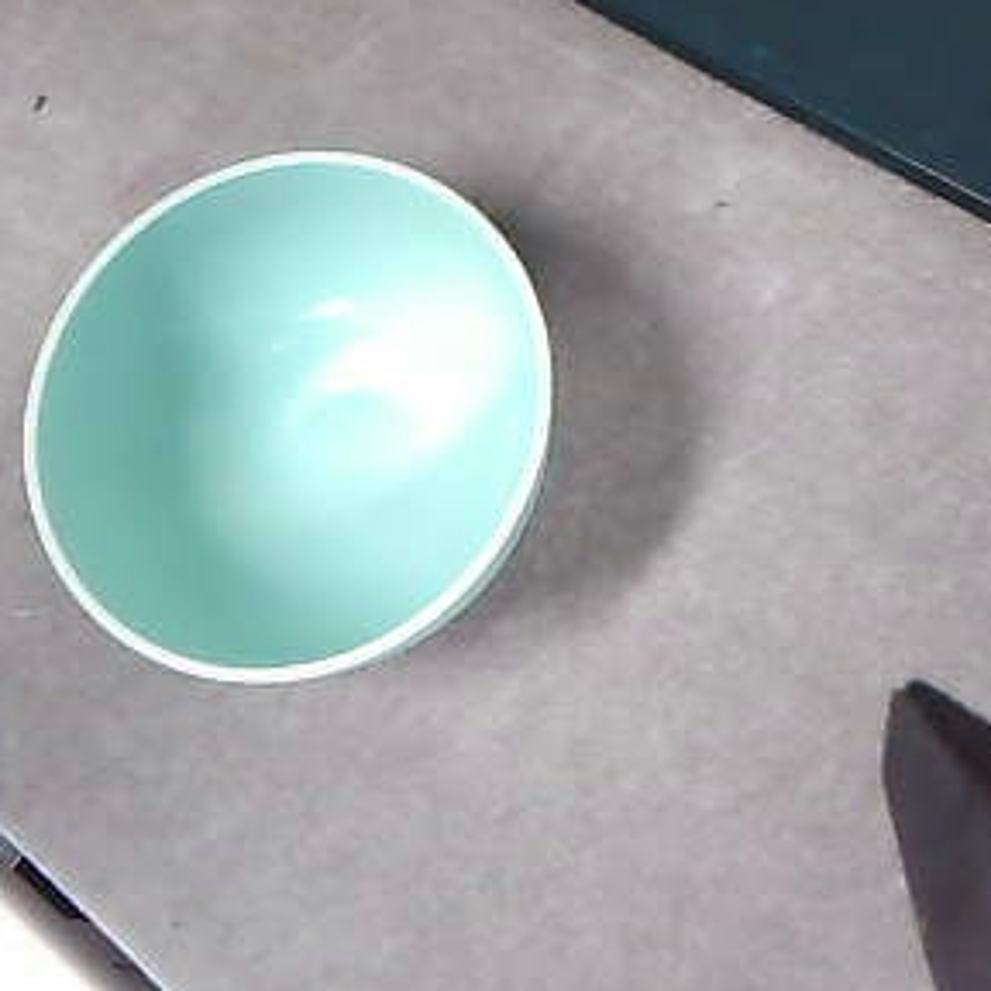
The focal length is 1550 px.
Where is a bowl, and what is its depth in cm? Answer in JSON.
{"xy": [290, 397], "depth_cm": 38.9}
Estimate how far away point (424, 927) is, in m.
0.34
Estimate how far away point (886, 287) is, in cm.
36.3
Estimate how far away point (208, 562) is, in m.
0.36
